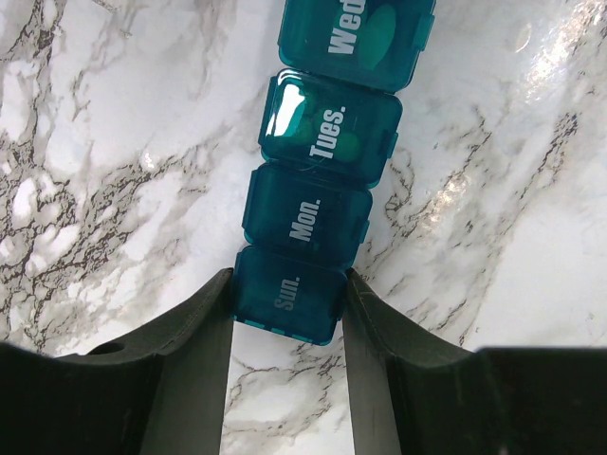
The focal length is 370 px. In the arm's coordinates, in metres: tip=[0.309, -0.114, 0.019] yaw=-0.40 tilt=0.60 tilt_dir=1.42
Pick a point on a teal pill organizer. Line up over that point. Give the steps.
Teal pill organizer: pixel (313, 218)
Spot straight below the gripper: (290, 278)
Error right in the picture ≈ 0.012 m
Error up in the picture ≈ 0.030 m
Picture right, in the arm's axes = (cos(yaw), sin(yaw)) = (cos(-0.40), sin(-0.40)) = (0.921, -0.389)
Picture up, in the arm's axes = (-sin(yaw), cos(yaw)) = (0.389, 0.921)
Move = error right × picture right + error up × picture up = 0.012 × (0.921, -0.389) + 0.030 × (0.389, 0.921) = (0.023, 0.023) m
Goal = tip + move = (0.309, -0.114) + (0.023, 0.023) = (0.332, -0.091) m
Length of the move = √(0.023² + 0.023²) = 0.033 m
Lined up before the move (within 0.02 m)? 0.033 ≥ 0.02, so no
